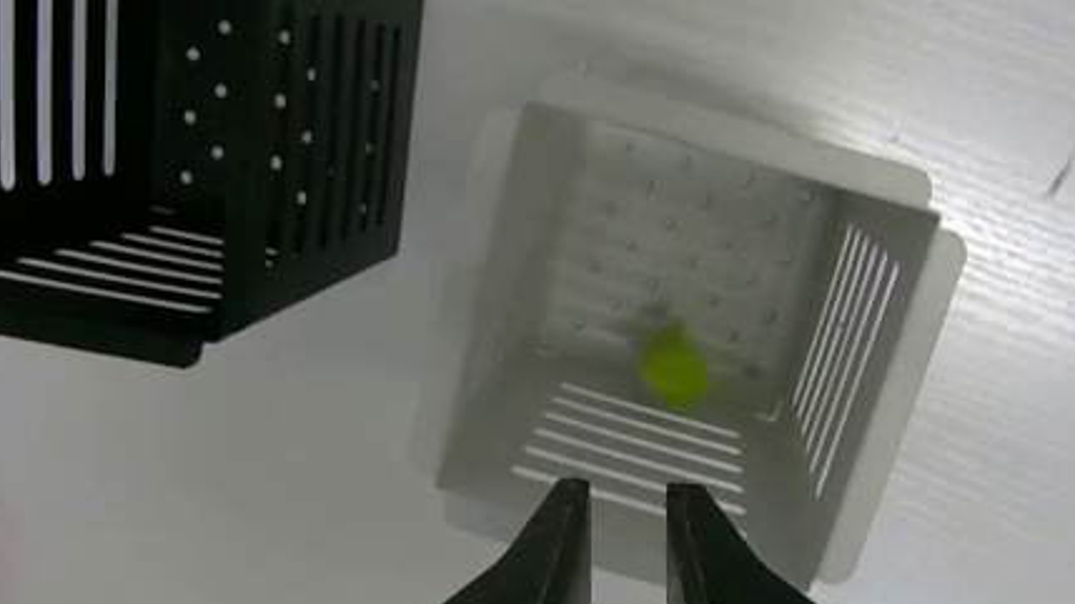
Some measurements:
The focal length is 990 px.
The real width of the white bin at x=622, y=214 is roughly 3 in.
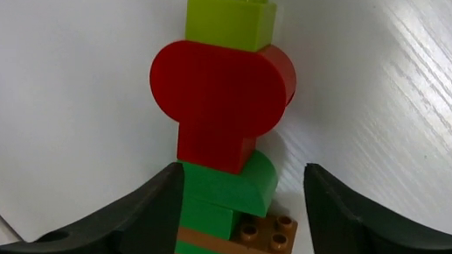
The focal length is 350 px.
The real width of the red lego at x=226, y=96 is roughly 2 in.
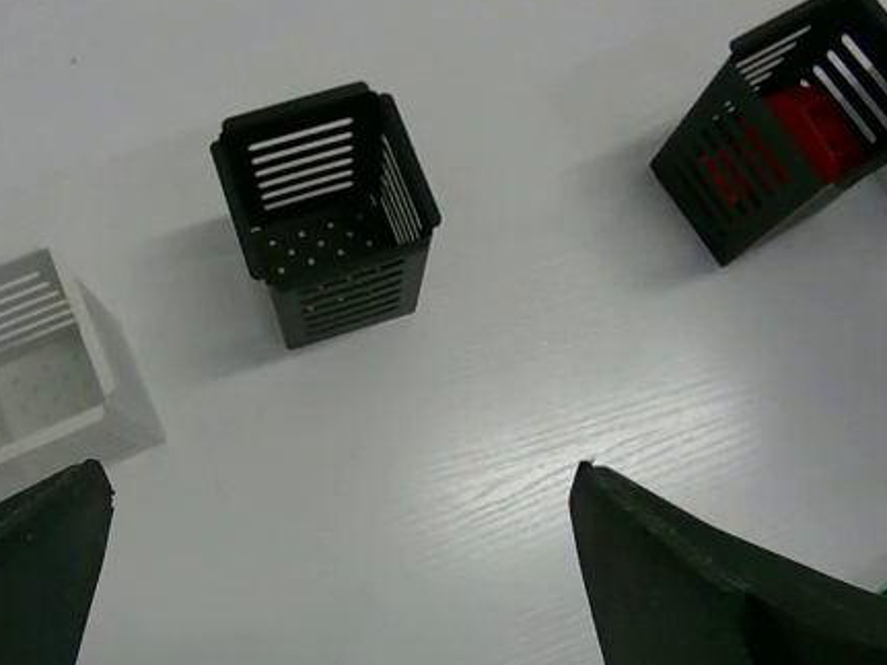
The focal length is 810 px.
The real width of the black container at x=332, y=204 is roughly 3 in.
